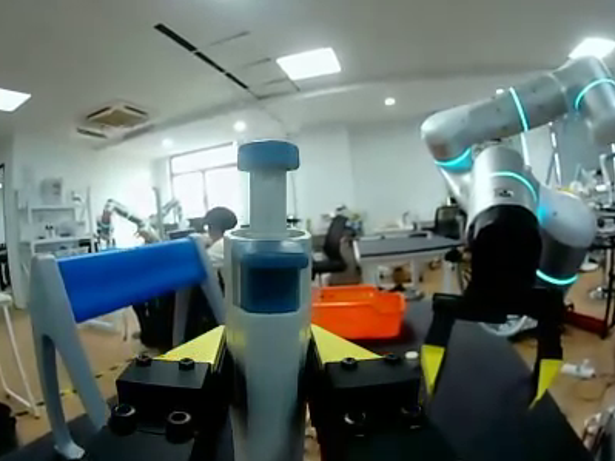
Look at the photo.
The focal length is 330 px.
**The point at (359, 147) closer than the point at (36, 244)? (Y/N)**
N.

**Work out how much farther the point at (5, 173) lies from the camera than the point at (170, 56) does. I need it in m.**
0.65 metres.

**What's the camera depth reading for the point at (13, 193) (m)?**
3.20 metres.

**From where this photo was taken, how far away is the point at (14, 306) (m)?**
3.34 metres.

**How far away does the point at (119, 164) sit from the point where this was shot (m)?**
5.24 metres.

